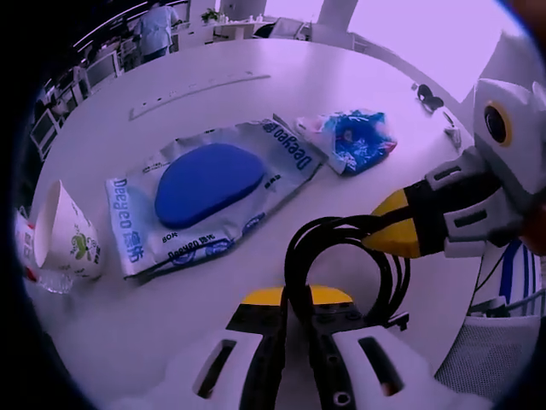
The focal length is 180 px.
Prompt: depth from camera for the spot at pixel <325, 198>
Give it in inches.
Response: approximately 7.0 inches

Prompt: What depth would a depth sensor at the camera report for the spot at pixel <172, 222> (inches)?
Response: approximately 4.9 inches

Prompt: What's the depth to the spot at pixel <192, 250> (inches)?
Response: approximately 4.8 inches

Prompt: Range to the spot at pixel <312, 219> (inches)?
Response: approximately 6.5 inches

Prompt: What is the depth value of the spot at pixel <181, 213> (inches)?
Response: approximately 5.1 inches

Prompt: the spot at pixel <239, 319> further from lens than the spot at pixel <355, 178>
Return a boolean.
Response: false

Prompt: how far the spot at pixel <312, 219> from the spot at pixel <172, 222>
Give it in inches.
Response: approximately 4.9 inches

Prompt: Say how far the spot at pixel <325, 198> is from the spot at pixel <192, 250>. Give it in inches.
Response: approximately 5.2 inches

